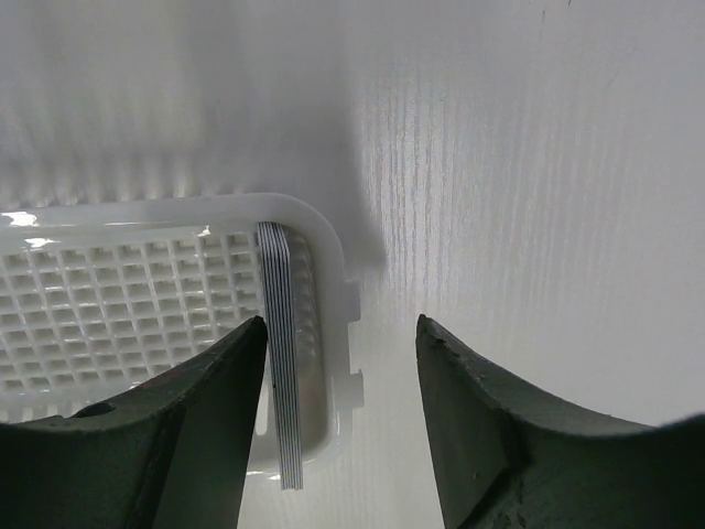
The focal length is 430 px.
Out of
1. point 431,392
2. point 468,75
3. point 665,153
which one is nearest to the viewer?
point 431,392

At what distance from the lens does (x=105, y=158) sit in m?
0.144

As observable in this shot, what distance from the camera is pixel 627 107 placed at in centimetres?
16.1

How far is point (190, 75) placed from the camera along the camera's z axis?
137 mm

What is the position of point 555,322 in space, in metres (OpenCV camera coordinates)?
(0.094, 0.025, 0.199)

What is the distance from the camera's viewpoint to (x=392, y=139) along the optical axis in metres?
0.154

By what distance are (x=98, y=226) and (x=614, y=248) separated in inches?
8.16

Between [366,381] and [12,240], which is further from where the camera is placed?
[366,381]

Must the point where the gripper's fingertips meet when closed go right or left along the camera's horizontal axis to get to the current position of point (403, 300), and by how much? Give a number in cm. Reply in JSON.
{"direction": "right", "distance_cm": 2.5}

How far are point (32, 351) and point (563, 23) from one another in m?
0.232

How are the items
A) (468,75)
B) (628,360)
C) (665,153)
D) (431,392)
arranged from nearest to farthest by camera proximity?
1. (431,392)
2. (468,75)
3. (665,153)
4. (628,360)

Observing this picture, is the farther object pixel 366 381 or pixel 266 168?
pixel 366 381

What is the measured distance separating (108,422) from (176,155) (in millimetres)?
106

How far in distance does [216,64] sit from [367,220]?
0.243 ft

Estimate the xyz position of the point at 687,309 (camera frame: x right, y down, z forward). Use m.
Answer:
(0.163, 0.020, 0.207)

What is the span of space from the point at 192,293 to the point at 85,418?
0.345 ft

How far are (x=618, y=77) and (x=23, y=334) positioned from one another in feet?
0.803

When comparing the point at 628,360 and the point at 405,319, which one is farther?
the point at 628,360

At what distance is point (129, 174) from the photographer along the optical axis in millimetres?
147

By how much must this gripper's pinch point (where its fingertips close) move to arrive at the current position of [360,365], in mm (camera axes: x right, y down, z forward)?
(7, 24, 45)

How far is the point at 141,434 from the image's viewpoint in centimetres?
5.7

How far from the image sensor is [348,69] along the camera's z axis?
0.143m

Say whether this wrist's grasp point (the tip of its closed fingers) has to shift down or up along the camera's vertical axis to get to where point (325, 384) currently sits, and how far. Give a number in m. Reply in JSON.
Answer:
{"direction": "down", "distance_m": 0.031}

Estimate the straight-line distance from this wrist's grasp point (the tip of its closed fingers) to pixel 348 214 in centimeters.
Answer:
4.3

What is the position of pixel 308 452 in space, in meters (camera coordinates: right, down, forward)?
(-0.021, 0.089, 0.208)

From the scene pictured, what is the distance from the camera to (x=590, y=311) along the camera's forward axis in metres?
0.199

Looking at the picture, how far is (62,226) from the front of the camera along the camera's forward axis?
151 mm
